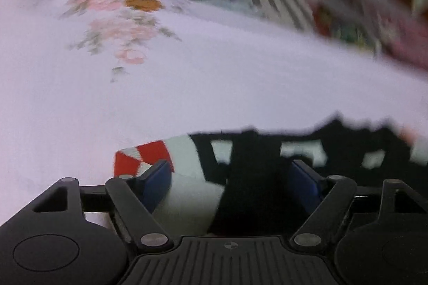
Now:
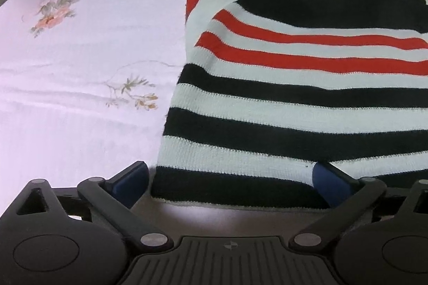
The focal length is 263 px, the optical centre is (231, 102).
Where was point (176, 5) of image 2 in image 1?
[96, 150]
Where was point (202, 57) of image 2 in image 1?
out of view
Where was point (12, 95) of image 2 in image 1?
out of view
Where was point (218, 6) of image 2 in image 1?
hidden
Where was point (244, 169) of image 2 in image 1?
out of view
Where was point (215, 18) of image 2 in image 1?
hidden
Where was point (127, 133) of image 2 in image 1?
out of view
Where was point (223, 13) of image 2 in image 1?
hidden
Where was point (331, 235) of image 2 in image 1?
on the gripper
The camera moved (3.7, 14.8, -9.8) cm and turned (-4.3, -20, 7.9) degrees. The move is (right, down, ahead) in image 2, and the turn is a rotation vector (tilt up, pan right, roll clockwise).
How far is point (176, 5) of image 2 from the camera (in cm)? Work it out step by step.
Match in image 1: (96, 150)
Lens distortion: too large to triangulate
Estimated depth ~ 29.7 cm
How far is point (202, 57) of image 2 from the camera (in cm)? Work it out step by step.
Match in image 1: out of view, so can't triangulate
Estimated depth ~ 18.6 cm
